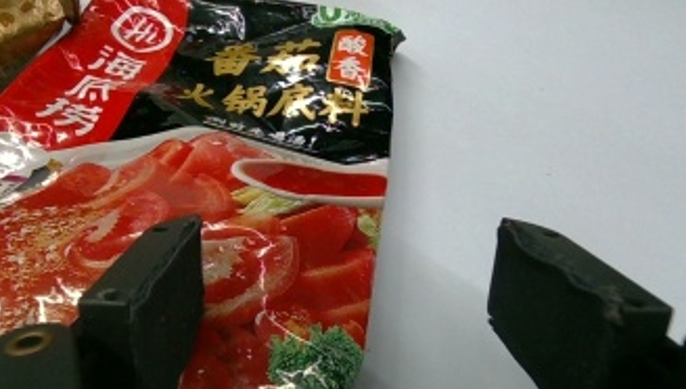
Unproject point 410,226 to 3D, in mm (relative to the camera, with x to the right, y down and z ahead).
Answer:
(25, 12, 172)

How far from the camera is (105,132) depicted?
6.05 inches

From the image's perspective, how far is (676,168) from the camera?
0.693 ft

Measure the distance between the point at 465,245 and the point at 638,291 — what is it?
0.097 metres

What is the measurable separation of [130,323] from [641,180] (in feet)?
0.696

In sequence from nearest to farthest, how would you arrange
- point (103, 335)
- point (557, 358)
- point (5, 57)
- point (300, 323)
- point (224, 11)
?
point (103, 335) < point (557, 358) < point (300, 323) < point (5, 57) < point (224, 11)

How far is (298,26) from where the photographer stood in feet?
0.668

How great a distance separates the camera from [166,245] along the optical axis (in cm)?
7.4

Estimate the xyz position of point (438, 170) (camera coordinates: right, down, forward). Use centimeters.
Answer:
(3.9, -1.0, 19.4)

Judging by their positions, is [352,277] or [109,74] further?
[109,74]

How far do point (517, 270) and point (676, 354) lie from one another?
27mm

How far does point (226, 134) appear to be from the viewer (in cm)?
15.0

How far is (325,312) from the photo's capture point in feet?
0.360

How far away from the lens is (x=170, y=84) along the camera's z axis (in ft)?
0.598

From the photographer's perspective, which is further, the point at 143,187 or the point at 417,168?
the point at 417,168

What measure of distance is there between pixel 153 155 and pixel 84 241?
4.3cm

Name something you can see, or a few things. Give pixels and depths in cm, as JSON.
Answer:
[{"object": "white table", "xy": [590, 118], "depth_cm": 23.0}, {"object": "red-and-black sauce packet", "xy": [206, 201], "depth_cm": 12.1}]

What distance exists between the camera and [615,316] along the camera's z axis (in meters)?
0.068
